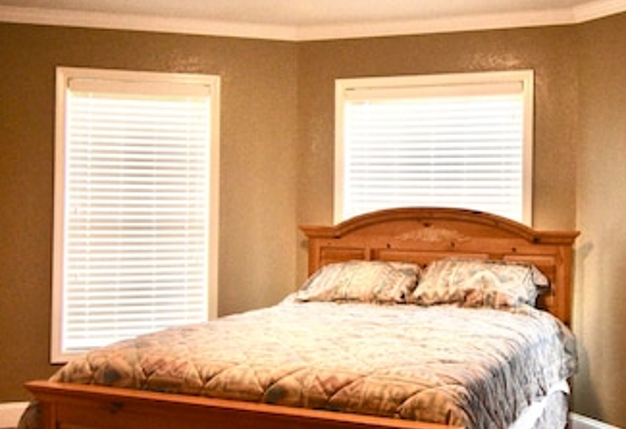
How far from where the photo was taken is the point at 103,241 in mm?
4825

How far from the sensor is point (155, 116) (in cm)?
485

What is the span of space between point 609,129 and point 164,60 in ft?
9.40

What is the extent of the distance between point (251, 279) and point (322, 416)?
255 centimetres

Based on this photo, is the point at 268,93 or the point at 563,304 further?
the point at 268,93

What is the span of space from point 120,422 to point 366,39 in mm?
2965

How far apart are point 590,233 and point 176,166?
2670 mm

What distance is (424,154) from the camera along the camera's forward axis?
463 centimetres

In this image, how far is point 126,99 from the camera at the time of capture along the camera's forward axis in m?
4.84

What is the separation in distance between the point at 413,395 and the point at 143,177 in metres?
2.99

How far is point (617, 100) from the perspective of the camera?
3.85 meters

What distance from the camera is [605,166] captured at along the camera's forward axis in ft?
12.9

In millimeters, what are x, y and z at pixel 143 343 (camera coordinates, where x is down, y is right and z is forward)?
(516, -664, 3017)

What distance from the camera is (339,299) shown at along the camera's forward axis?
4153 mm

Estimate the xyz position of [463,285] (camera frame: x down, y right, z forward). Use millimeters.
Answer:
(397, 838, 3918)

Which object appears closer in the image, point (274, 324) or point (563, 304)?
point (274, 324)

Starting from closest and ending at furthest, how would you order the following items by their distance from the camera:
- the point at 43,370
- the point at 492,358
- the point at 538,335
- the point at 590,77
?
the point at 492,358
the point at 538,335
the point at 590,77
the point at 43,370

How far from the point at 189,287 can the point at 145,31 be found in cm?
169

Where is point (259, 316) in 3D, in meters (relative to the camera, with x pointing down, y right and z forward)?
(0.51, -0.26, 3.70)

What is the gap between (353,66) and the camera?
15.8ft

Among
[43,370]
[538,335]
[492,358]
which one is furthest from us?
[43,370]

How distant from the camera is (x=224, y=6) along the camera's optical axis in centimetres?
451
